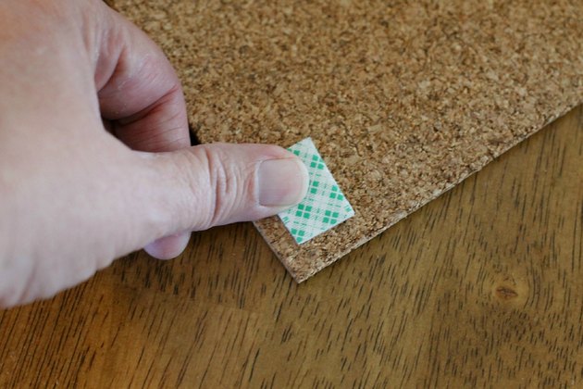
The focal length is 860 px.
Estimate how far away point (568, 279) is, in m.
0.25
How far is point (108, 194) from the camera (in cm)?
19.3
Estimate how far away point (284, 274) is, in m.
0.25
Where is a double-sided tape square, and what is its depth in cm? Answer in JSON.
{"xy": [316, 199], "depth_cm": 25.2}
